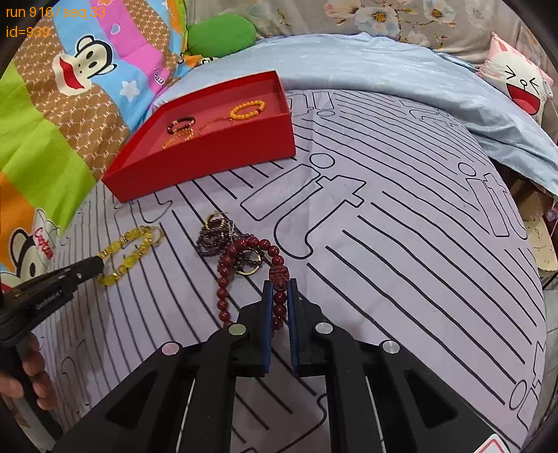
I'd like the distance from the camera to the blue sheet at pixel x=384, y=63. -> 35.5 centimeters
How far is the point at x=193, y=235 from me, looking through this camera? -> 18.0 centimeters
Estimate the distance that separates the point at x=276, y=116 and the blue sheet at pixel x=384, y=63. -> 44.3 centimeters
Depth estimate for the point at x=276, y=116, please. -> 17.3 centimeters
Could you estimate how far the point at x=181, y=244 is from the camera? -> 17.7 centimeters
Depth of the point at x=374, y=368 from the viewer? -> 6.3 centimeters
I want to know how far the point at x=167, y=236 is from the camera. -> 18.6 centimeters
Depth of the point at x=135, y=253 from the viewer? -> 17.9 centimeters
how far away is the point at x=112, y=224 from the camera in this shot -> 21.6 centimeters
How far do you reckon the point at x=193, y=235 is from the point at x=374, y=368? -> 16.8 centimeters
